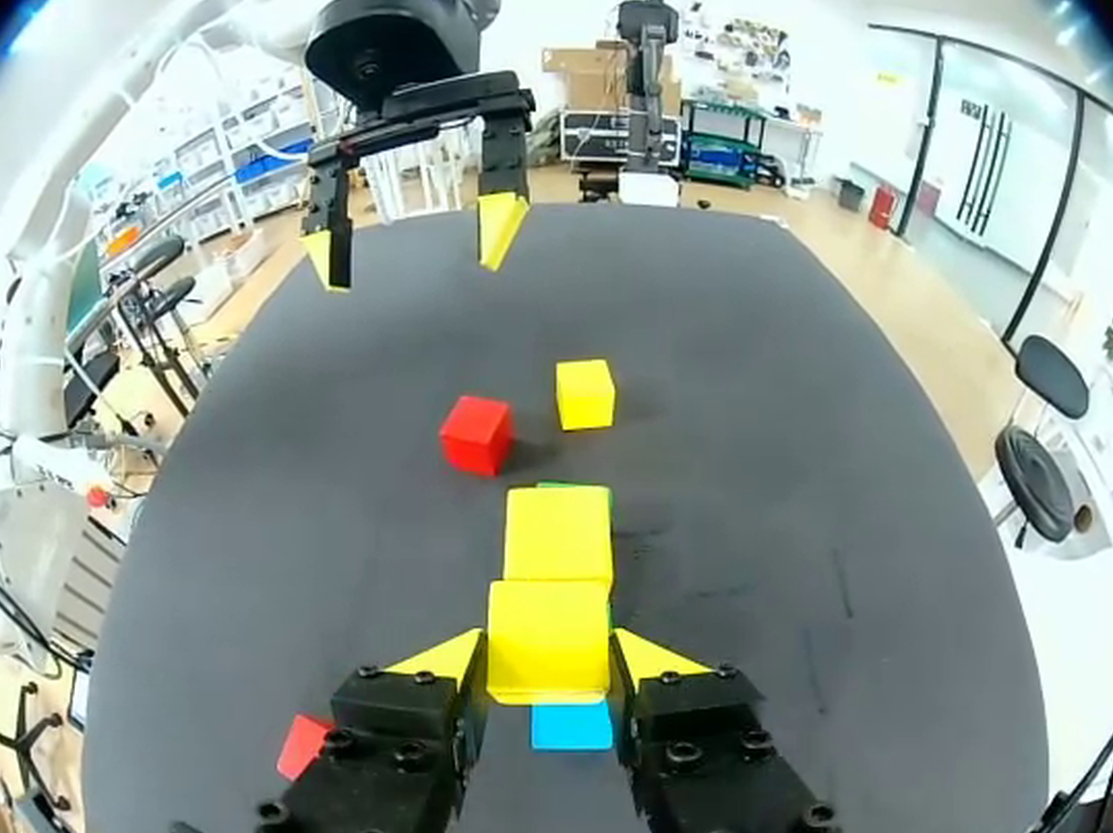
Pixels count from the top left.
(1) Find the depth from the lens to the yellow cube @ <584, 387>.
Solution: 24.7 cm.
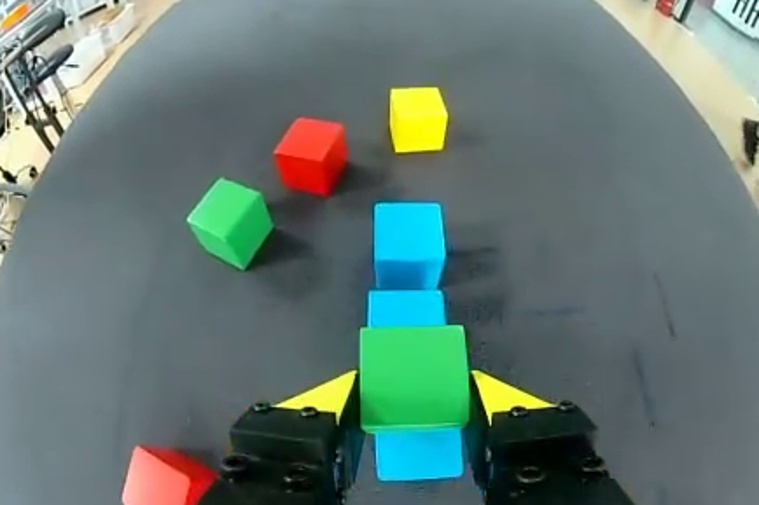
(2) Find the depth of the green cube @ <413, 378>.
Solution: 9.3 cm.
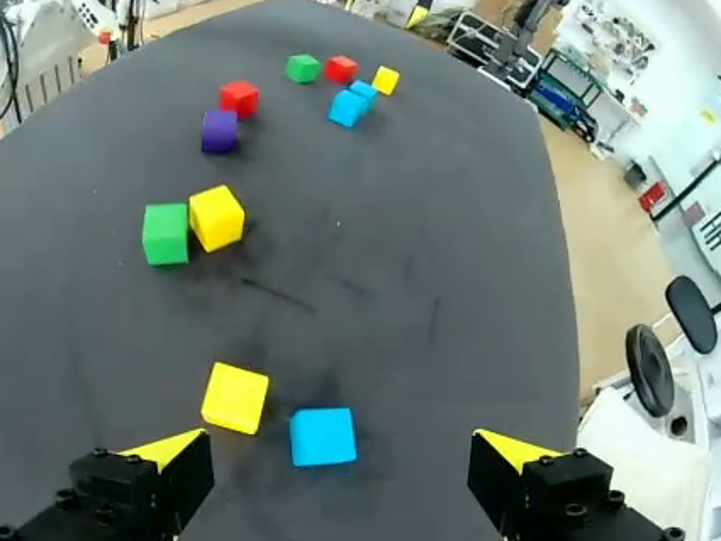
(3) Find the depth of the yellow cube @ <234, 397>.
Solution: 17.7 cm.
